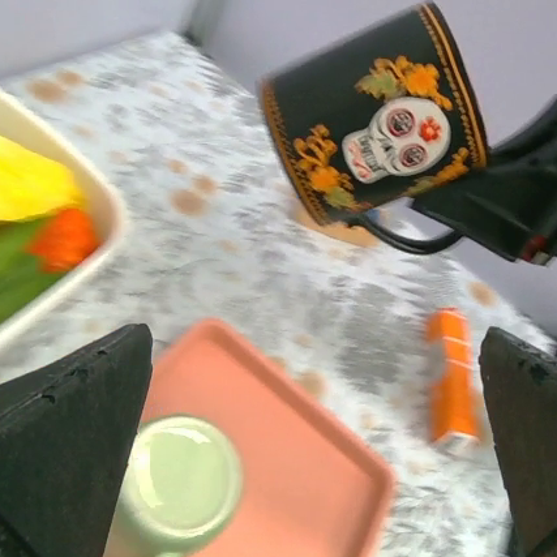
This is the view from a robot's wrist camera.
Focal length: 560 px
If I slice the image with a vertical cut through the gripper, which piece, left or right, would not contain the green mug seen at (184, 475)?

Right

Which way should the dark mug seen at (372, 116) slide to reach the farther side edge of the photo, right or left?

Left

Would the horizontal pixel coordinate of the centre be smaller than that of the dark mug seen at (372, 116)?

Yes

